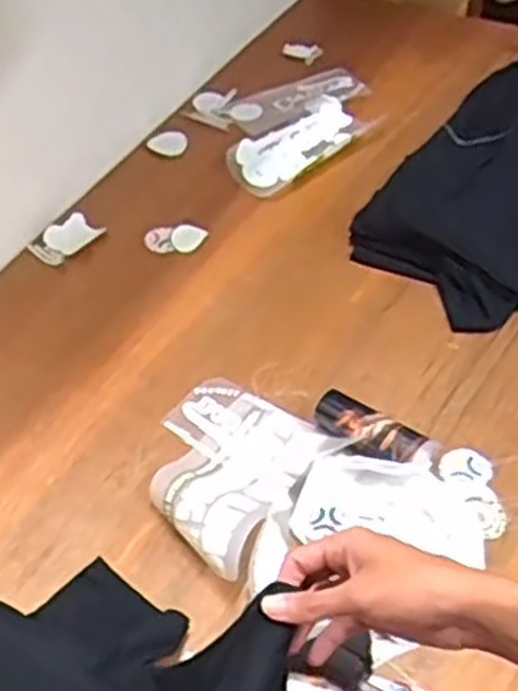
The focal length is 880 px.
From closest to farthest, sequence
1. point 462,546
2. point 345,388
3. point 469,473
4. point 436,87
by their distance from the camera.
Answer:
point 462,546 < point 469,473 < point 345,388 < point 436,87

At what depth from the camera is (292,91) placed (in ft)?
5.054

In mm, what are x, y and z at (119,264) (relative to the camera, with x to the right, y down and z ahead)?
(-197, -111, 1256)

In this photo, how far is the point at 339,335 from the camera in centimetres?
114.4

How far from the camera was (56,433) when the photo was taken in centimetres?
100.8

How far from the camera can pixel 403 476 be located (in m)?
0.922

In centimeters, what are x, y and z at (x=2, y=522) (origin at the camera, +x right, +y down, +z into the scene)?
(-27.5, 18.9, 91.3)

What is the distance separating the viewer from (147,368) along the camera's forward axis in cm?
108.7

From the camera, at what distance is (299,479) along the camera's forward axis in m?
0.925

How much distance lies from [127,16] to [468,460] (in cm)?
96.9

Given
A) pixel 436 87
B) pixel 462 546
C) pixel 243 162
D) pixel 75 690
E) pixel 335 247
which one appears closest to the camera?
pixel 75 690

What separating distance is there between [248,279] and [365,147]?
361 mm

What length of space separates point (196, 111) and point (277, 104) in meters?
0.134

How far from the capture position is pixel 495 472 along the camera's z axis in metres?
0.979

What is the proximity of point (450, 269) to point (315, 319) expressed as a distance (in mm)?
193

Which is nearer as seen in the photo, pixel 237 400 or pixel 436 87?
pixel 237 400

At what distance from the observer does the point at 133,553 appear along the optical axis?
2.930 ft

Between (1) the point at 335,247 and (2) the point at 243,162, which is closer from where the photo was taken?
(1) the point at 335,247

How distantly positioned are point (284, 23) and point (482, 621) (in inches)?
53.53

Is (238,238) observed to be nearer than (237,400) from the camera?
No

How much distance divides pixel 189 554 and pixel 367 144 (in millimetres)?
786

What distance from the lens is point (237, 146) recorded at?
1390 millimetres

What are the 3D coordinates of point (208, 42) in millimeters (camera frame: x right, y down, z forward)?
(-98, -568, 1764)
